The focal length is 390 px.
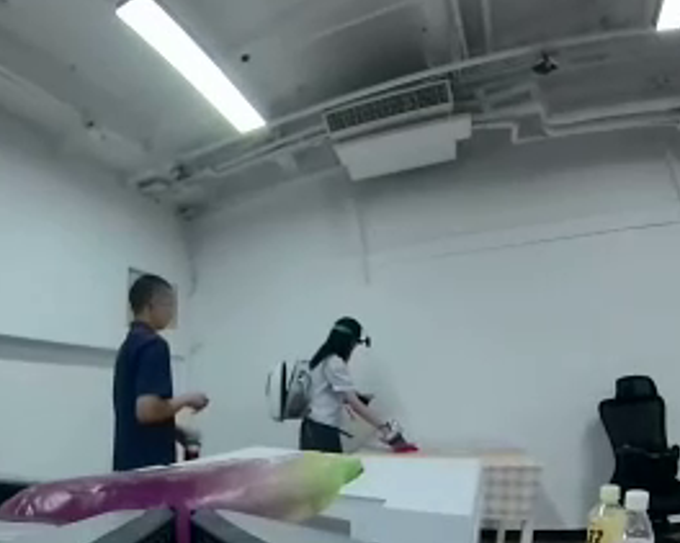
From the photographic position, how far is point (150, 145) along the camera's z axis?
9.225ft

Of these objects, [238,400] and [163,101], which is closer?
[163,101]

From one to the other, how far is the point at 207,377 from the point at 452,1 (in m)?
3.433

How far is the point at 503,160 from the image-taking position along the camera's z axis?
10.604 ft

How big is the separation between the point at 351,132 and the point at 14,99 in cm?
234.0

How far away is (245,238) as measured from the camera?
3656 millimetres

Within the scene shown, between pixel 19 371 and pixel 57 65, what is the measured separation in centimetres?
209.3

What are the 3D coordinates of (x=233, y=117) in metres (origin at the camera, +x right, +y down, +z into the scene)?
(-0.598, -0.958, 2.273)

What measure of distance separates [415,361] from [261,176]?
2.166 m

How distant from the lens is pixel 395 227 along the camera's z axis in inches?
131.85

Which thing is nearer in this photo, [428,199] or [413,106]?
[413,106]

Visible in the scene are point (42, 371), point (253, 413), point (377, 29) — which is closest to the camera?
point (42, 371)

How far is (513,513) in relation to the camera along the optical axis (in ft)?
5.871

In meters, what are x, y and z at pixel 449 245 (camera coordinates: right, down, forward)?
(0.849, -0.201, 3.206)

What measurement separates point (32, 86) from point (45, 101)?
0.301 m

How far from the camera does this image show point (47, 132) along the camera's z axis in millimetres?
2244

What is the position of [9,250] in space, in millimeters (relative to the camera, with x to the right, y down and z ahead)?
(-2019, -185, 1843)

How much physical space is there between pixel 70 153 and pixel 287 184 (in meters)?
1.913

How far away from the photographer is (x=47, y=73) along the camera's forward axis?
6.147ft

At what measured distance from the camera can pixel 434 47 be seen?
2759mm

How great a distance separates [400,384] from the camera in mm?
3054

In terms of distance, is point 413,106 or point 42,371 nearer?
point 42,371

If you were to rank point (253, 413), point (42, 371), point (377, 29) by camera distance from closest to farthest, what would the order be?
1. point (42, 371)
2. point (377, 29)
3. point (253, 413)
